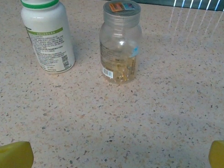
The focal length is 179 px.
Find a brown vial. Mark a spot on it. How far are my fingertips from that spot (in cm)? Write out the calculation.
Where the fingertips would meet: at (120, 150), depth ≈ 9.3 cm
Brown vial: at (119, 41), depth ≈ 19.3 cm
Ahead = object depth − fingertip depth = 19.3 − 9.3 = 10.0 cm
Right of the fingertips ≈ 0.1 cm
Down from the fingertips ≈ -8.1 cm
Straight-line distance = √(ahead² + right² + down²) = √(10.0² + 0.1² + (-8.1)²) = 12.9 cm
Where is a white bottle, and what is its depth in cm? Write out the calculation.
Position in the image: (46, 30)
Edges: (27, 31), (67, 21)
Apparent size = √((67 − 27)² + (31 − 21)²) = 41 px
Actual size ≈ 4.7 cm
Distance = focal length × actual size / apparent size = 179 × 4.7 / 41 = 20.5 cm
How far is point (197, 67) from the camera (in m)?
0.27
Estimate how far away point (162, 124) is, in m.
0.20
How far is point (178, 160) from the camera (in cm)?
17.3
